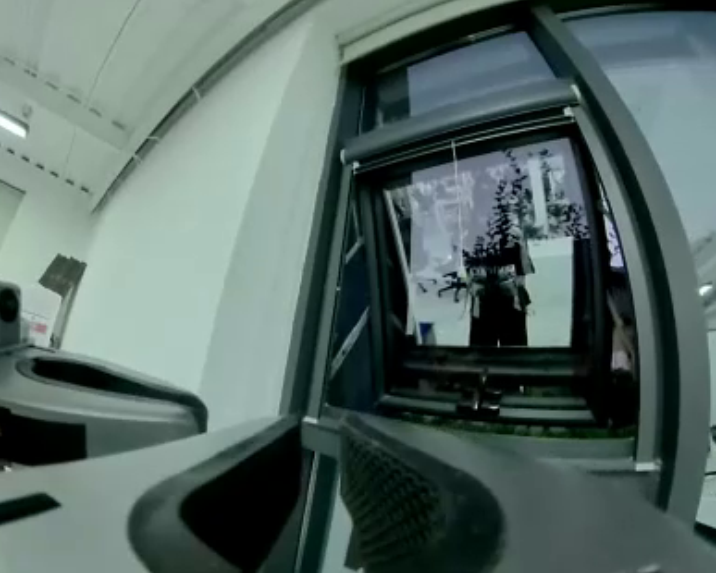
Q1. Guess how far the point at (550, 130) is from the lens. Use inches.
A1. That's 23.8 in.

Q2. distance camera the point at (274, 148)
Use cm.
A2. Looks like 66.6 cm.

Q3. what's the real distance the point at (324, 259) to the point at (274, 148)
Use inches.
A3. Somewhere around 13.1 in.

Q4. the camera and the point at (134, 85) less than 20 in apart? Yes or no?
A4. No

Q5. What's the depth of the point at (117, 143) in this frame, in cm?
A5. 171.3 cm from the camera.

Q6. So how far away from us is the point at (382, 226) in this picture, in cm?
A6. The camera is 97.5 cm from the point at (382, 226).

